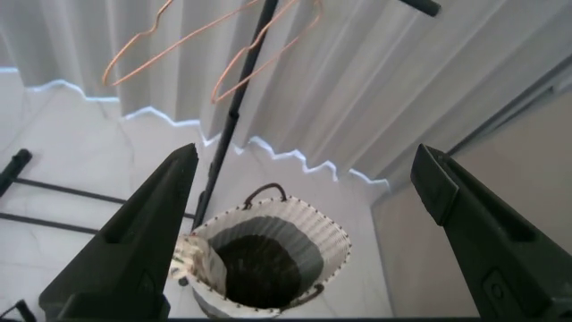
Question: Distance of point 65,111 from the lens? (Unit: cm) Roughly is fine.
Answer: Around 131 centimeters.

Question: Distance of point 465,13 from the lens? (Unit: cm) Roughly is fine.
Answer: Around 102 centimeters.

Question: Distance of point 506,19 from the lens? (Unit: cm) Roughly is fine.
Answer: Around 103 centimeters.

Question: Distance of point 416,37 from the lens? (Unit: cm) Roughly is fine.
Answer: Around 109 centimeters.

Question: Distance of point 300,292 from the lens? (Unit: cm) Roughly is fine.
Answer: Around 102 centimeters.

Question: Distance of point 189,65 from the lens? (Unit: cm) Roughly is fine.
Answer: Around 123 centimeters.

